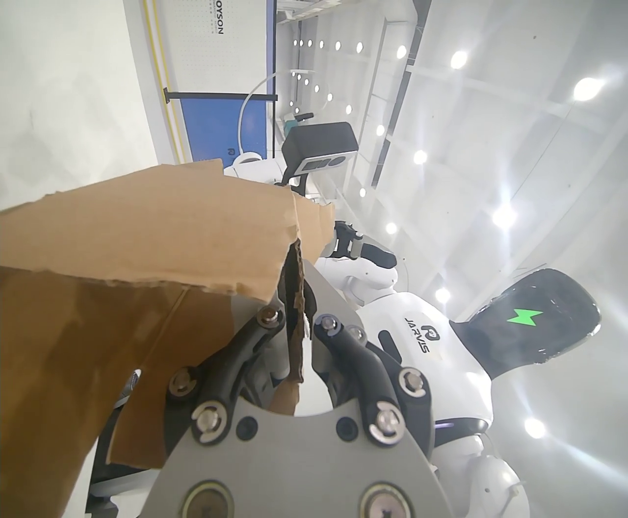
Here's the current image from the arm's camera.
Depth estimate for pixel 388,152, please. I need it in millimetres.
Approximately 5086 mm.
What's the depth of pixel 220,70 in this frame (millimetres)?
Approximately 2271 mm.
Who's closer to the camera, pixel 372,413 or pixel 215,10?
Pixel 372,413.
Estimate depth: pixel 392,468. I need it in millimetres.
Approximately 49 mm.
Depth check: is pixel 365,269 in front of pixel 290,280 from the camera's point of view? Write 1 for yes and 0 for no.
0
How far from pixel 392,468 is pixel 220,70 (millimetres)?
Approximately 3097 mm.
